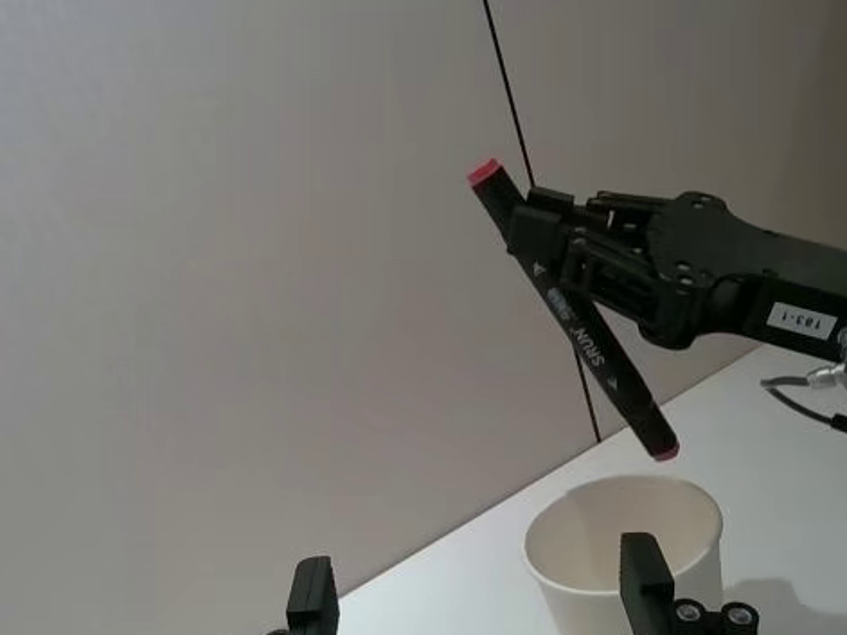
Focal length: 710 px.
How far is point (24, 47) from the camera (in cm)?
38.7
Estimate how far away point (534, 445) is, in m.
0.593
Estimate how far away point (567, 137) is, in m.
0.569
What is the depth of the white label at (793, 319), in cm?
23.7
